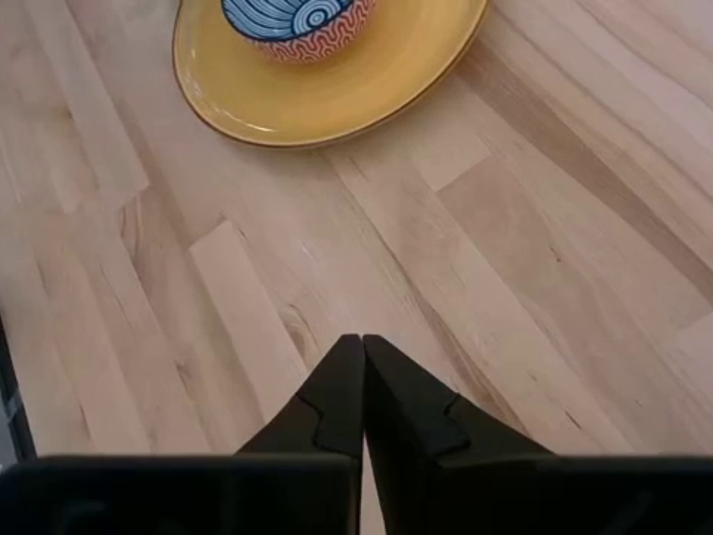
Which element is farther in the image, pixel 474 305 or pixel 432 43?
pixel 432 43

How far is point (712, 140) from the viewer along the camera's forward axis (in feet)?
0.973

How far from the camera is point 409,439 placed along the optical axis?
69 mm

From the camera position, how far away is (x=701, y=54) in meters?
0.311

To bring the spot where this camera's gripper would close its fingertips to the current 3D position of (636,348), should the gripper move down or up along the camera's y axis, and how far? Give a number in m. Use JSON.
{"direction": "down", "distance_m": 0.026}

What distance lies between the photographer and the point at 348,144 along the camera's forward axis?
361 mm

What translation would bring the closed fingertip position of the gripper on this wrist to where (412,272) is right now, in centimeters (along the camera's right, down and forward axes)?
(3.4, -1.6, 21.5)

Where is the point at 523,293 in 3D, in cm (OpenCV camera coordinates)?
(10.2, 1.6, 30.2)

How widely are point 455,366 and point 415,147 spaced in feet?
0.505

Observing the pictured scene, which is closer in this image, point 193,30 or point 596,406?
point 596,406

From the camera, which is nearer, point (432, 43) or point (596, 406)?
point (596, 406)

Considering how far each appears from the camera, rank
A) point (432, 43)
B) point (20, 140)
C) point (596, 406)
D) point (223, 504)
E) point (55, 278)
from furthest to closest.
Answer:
point (20, 140) → point (55, 278) → point (432, 43) → point (596, 406) → point (223, 504)

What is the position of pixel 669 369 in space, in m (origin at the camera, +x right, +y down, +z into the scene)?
(0.170, 0.056, 0.273)

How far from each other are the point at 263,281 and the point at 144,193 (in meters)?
0.146

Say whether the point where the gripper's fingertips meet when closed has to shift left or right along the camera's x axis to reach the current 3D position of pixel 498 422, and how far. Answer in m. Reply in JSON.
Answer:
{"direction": "right", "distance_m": 0.017}

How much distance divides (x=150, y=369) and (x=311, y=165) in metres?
0.199

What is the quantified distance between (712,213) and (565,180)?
79 mm

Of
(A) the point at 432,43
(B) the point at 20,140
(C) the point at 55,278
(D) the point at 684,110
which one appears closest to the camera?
(D) the point at 684,110

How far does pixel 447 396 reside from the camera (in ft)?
0.249

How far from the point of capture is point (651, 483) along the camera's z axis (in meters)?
0.037

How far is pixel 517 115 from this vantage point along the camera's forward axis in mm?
332

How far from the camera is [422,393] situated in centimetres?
7.7

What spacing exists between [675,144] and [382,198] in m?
0.180

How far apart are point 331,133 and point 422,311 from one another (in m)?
0.142

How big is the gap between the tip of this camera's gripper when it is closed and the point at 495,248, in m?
0.223

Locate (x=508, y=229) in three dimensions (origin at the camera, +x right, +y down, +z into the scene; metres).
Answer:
(0.097, -0.024, 0.314)

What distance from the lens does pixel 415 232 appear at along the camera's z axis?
330mm
